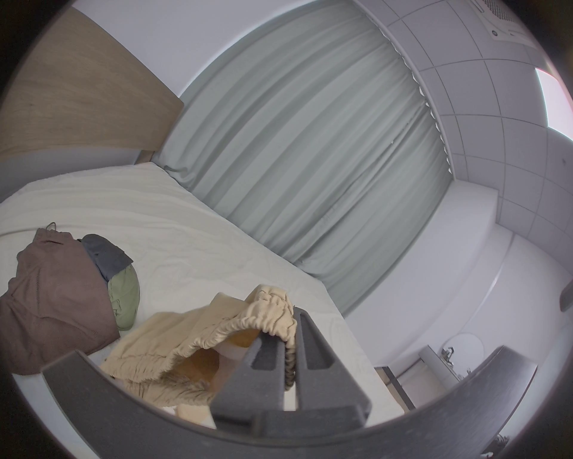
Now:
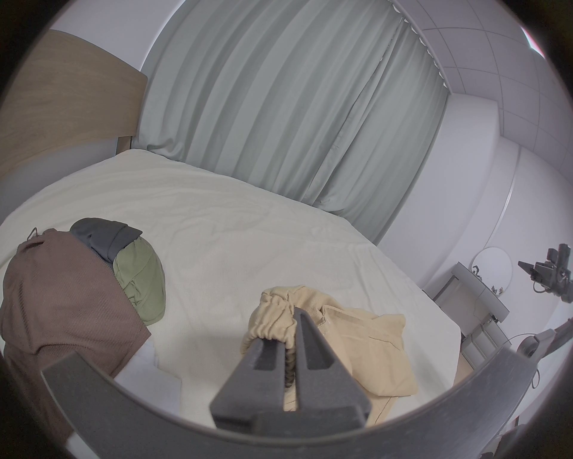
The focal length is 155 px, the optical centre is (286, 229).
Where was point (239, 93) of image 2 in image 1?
[255, 149]
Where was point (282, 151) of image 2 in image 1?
[278, 209]
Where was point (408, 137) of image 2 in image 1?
[401, 219]
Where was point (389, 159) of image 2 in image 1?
[376, 236]
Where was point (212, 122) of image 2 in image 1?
[225, 167]
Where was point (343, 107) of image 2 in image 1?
[344, 183]
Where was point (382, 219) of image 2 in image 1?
[359, 290]
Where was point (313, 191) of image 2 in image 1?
[297, 251]
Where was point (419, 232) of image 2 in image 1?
[393, 310]
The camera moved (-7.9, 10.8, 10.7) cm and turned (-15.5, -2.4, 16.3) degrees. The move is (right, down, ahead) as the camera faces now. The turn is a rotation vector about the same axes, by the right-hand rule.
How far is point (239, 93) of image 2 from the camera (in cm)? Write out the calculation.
Match in image 1: (255, 149)
Lens distortion: too large to triangulate
Depth ≈ 77.1 cm
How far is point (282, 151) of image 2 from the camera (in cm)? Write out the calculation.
Match in image 1: (278, 209)
Lens distortion: too large to triangulate
Depth ≈ 108.1 cm
